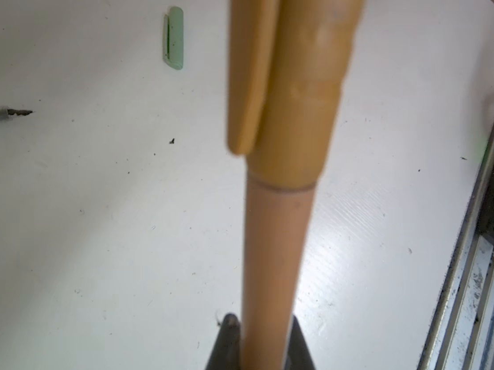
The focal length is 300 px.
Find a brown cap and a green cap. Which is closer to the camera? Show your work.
Brown cap: pixel (305, 58), depth: about 4.3 cm
Green cap: pixel (175, 38), depth: about 27.8 cm
Depths: 4.3 < 27.8
Closer to the camera: brown cap
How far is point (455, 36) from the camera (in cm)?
41.5
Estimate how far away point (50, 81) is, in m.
0.241
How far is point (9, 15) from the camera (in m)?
0.245
